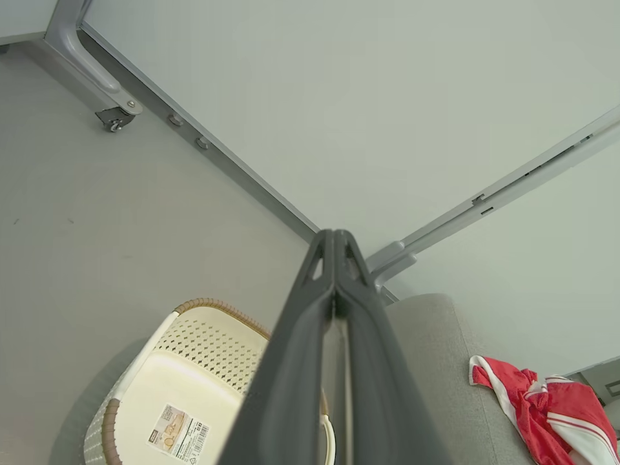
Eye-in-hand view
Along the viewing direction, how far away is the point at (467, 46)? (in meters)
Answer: I'd estimate 0.618 m.
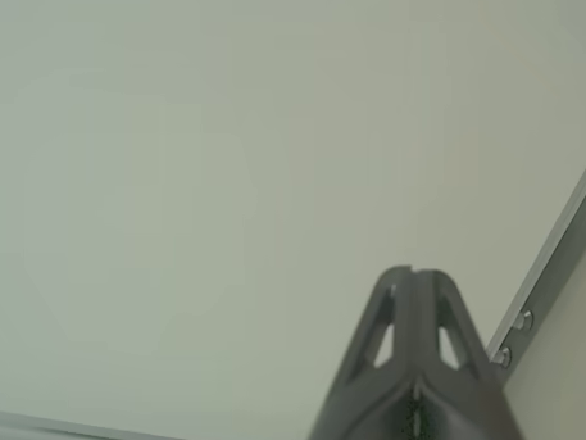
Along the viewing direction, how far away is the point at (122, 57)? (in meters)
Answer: I'd estimate 0.778 m.
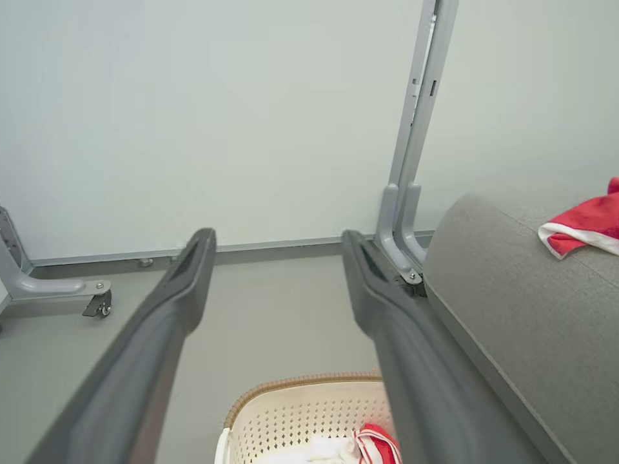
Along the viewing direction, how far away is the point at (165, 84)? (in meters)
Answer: I'd estimate 0.604 m.
